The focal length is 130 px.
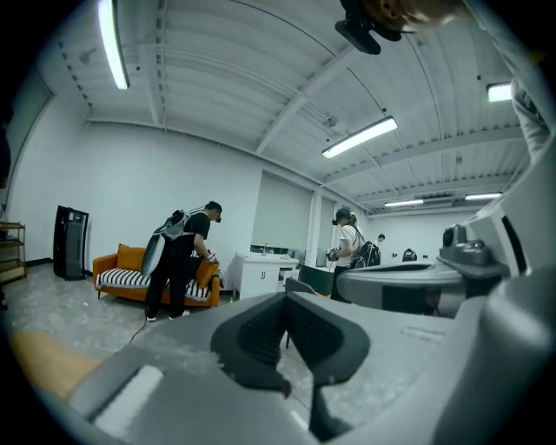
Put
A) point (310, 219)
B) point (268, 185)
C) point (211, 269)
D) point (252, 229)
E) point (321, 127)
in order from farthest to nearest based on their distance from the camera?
1. point (310, 219)
2. point (268, 185)
3. point (252, 229)
4. point (321, 127)
5. point (211, 269)

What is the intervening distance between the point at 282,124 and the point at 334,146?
78.3 cm

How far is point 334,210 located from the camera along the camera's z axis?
12.453ft

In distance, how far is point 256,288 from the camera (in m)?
1.886

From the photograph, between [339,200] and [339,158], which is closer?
[339,158]

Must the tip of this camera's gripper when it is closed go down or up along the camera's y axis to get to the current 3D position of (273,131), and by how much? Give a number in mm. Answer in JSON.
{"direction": "up", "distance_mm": 1474}

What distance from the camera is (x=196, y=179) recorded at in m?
1.854

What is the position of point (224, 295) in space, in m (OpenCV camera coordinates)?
(-1.009, 1.170, 2.030)

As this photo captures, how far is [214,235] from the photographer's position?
6.582 feet

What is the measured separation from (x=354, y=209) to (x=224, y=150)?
4.214m

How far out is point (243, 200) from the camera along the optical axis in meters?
2.282

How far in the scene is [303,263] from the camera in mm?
3153

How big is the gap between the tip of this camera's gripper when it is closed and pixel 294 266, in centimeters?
224.8

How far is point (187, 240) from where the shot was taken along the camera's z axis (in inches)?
46.12

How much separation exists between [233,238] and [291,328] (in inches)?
88.74

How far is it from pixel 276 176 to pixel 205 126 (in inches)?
65.94

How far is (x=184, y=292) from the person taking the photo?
1123 mm

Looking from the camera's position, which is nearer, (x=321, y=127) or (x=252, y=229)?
(x=321, y=127)

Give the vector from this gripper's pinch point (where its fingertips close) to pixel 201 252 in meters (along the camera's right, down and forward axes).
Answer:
(-0.888, 0.217, 1.182)

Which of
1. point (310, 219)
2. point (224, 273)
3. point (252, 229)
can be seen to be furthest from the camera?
point (310, 219)

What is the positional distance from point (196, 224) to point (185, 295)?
0.835 metres

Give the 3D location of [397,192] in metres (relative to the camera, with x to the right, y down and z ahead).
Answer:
(3.145, -0.970, 2.874)

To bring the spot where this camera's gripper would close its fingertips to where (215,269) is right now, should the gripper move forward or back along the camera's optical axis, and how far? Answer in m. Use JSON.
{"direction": "forward", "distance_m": 1.388}

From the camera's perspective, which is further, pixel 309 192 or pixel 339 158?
pixel 309 192

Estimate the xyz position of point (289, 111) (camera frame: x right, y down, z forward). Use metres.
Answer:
(0.085, -1.426, 1.304)

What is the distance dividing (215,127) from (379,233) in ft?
18.797

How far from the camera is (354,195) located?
3942 millimetres
